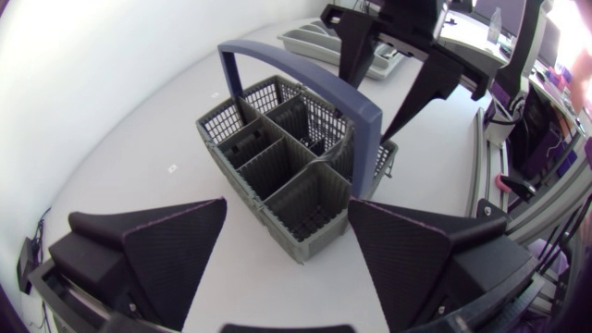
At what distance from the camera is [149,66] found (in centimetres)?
55.2

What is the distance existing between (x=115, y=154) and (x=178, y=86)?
0.296 metres

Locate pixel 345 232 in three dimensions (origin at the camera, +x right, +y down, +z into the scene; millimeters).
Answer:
(79, 111, 262)

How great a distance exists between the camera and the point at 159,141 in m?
0.438

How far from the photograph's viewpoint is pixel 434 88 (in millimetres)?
119

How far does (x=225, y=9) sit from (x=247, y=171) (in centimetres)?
75.7

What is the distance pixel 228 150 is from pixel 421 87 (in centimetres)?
22.6

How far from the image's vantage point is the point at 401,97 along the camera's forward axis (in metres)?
0.431

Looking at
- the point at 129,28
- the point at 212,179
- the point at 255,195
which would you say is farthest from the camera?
the point at 129,28

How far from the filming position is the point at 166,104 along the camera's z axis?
1.766 ft

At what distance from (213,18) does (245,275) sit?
821 millimetres

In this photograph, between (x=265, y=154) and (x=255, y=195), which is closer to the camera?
(x=255, y=195)

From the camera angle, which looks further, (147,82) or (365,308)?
(147,82)

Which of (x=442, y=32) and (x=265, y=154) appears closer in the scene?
(x=265, y=154)

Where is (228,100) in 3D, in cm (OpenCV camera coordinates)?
(-8.6, -7.4, 29.2)

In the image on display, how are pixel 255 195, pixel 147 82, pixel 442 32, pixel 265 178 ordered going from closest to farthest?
pixel 255 195 → pixel 265 178 → pixel 147 82 → pixel 442 32

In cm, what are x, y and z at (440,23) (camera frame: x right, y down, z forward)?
(12.2, -10.1, 11.0)

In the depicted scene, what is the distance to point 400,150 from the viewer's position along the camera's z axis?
1.122ft

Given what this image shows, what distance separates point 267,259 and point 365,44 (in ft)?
0.904

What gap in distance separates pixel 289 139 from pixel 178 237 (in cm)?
18.7

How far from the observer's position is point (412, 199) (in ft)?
0.926

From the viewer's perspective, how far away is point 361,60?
0.502ft

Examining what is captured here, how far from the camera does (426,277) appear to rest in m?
0.042
